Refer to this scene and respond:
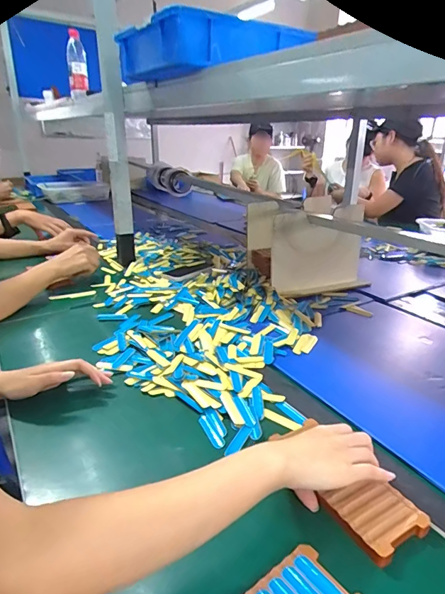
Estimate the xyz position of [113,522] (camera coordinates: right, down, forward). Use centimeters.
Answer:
(-7.9, 16.3, 28.7)

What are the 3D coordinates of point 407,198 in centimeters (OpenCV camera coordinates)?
(89.5, -47.4, 192.2)

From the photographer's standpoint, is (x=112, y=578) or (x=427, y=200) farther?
(x=427, y=200)

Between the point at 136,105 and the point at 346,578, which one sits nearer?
the point at 346,578

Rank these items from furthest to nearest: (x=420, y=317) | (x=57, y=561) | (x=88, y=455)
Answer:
(x=420, y=317)
(x=88, y=455)
(x=57, y=561)

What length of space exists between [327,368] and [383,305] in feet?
1.123

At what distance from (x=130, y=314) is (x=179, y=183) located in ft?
4.393

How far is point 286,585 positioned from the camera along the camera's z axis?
338 millimetres

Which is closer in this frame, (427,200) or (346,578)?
(346,578)

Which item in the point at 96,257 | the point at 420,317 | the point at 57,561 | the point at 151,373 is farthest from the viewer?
the point at 96,257

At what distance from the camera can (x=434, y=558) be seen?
37.4 cm

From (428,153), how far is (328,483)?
196.9cm

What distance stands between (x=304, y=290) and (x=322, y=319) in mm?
130

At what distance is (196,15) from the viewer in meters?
0.657

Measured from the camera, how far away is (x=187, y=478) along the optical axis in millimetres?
339

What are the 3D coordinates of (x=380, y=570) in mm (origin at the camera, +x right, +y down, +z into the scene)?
(145, 251, 365)

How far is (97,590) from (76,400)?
1.194 ft

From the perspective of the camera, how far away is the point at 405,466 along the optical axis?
47.5 centimetres

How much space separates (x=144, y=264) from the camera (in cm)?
119.7

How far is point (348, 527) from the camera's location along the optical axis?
1.289ft

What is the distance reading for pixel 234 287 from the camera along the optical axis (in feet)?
3.083

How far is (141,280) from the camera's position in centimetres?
109.6

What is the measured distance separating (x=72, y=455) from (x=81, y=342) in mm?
367
